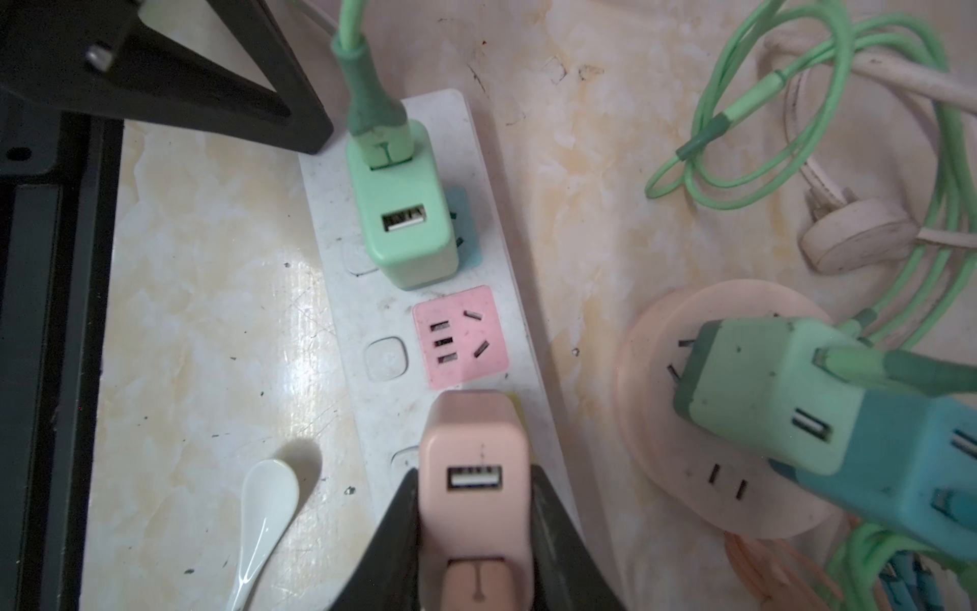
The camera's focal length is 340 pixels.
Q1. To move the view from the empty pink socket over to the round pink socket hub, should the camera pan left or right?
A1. Right

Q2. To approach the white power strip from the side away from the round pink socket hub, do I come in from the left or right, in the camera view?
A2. Left

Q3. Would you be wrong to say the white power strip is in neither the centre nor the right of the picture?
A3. No

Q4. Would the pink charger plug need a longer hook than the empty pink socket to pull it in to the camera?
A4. No

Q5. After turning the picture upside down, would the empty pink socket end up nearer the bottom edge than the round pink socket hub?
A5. Yes

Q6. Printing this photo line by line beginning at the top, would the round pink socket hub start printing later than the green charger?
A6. Yes

